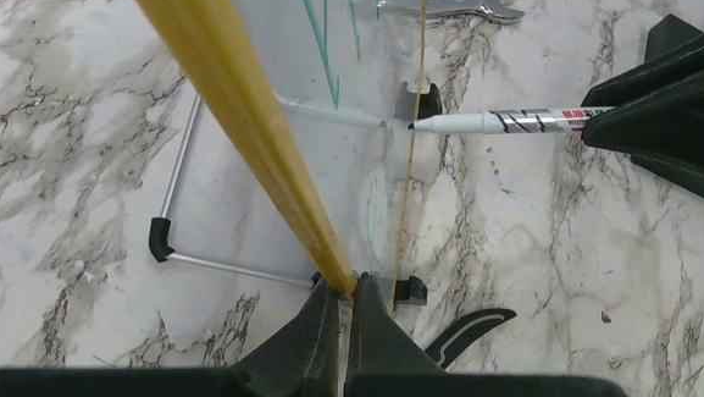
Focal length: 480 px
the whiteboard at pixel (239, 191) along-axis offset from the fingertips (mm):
138
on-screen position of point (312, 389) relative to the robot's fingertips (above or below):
below
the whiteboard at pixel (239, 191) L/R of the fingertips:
left
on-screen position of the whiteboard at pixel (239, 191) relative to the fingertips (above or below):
above
